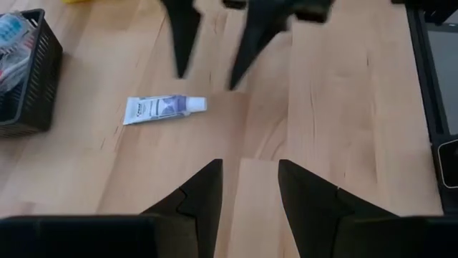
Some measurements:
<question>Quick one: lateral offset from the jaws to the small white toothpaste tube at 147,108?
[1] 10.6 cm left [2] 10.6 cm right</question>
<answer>1</answer>
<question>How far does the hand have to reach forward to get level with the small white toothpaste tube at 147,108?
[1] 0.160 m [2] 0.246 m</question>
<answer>1</answer>
